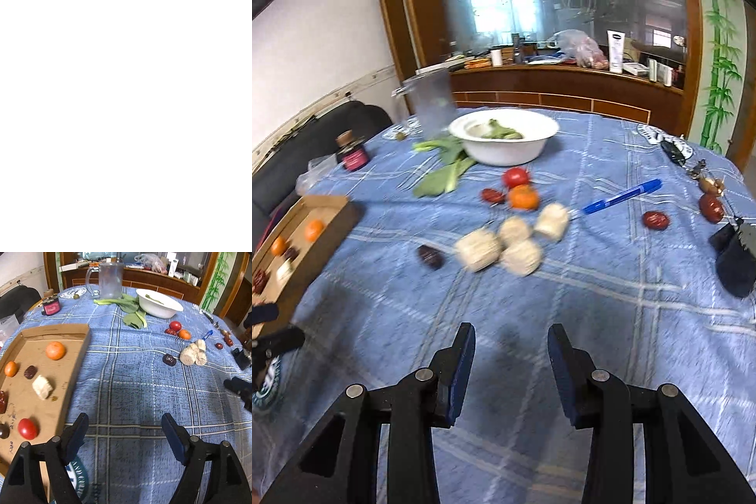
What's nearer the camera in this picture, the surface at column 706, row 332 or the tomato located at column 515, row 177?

the surface at column 706, row 332

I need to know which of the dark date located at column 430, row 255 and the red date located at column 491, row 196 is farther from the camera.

the red date

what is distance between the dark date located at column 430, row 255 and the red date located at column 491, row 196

roughly 9.9 cm

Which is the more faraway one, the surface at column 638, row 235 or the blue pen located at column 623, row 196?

the blue pen located at column 623, row 196

